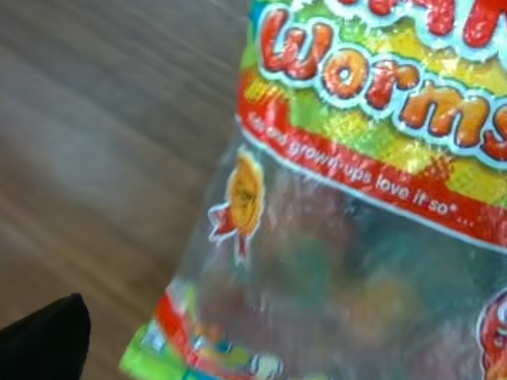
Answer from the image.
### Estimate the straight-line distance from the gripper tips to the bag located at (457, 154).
4.7 cm

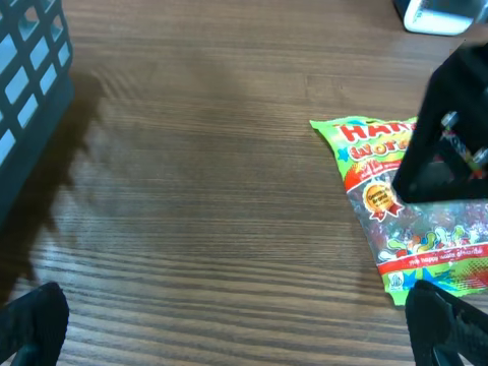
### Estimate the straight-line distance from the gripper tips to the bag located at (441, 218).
19.3 cm

